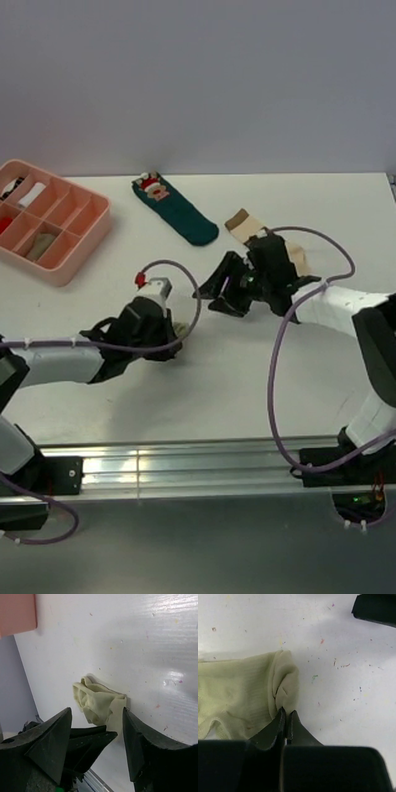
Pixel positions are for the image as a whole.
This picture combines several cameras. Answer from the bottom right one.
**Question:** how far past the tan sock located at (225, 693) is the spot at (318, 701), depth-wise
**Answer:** 4.4cm

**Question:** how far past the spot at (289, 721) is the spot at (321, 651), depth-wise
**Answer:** 6.4cm

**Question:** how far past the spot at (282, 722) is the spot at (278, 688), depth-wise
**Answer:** 4.0cm

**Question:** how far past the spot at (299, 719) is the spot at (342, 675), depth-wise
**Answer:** 7.5cm

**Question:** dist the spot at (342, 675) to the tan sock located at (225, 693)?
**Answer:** 12.7cm

